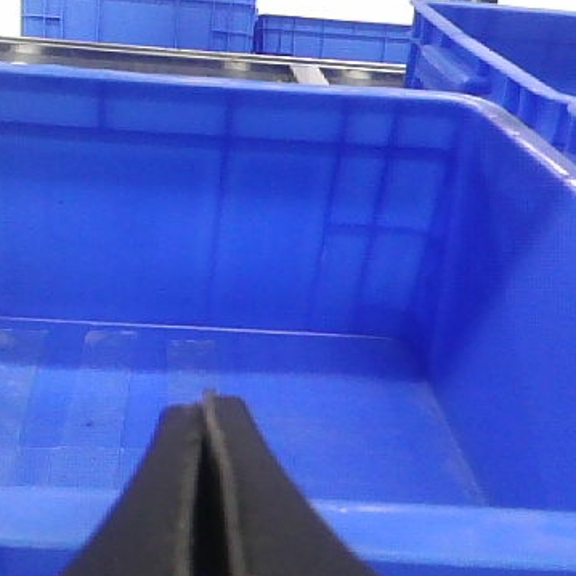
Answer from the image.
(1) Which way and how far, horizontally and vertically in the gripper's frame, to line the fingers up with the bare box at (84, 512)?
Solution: It's 2 cm left and 3 cm down.
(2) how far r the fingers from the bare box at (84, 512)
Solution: I estimate 5 cm.
